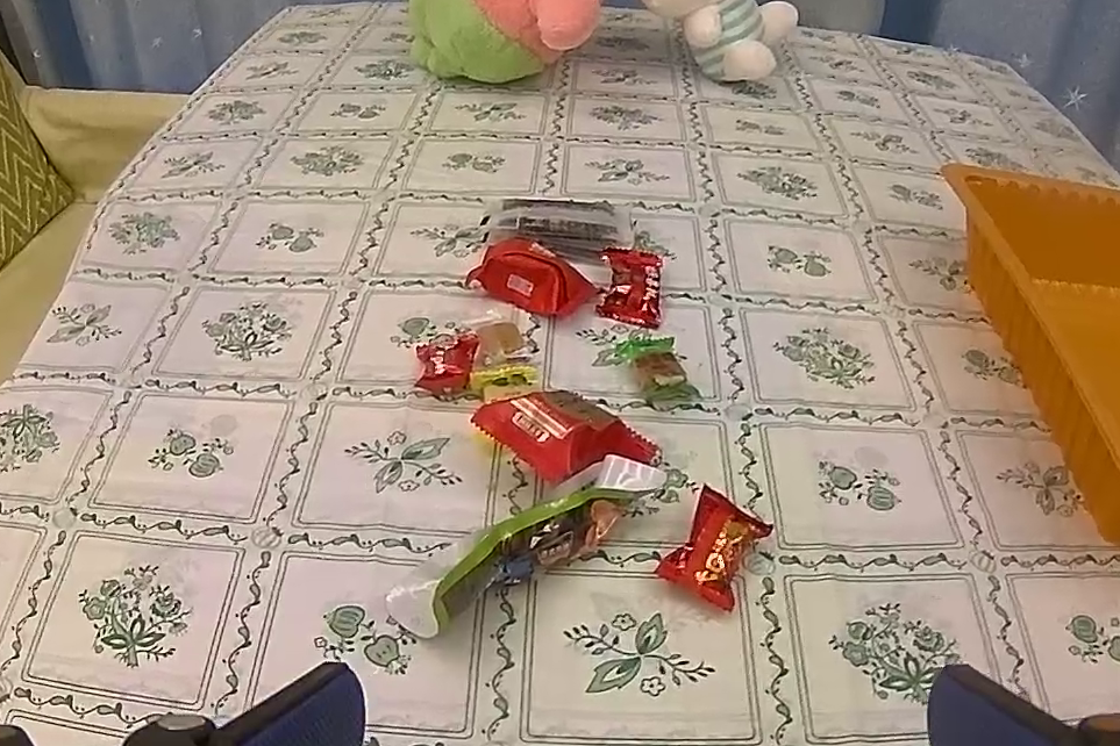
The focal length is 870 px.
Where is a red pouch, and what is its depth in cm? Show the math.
Location: (527, 275)
Opposite edges: (482, 255), (581, 305)
Span in the image = √((581 − 482)² + (305 − 255)²) = 111 px
Real span ≈ 5.7 cm
Distance = focal length × real span / span in the image = 870 × 5.7 / 111 = 44.7 cm
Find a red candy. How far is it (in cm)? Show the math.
Location: (713, 549)
Opposite edges: (689, 596), (739, 508)
Span in the image = √((739 − 689)² + (596 − 508)²) = 101 px
Real span ≈ 4.1 cm
Distance = focal length × real span / span in the image = 870 × 4.1 / 101 = 35.3 cm
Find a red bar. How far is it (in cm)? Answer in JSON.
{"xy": [556, 430], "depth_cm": 33.9}
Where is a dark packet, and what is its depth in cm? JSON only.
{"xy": [553, 223], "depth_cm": 46.9}
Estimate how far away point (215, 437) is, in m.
0.365
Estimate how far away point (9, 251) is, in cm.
96.0
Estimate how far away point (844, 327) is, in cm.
46.3
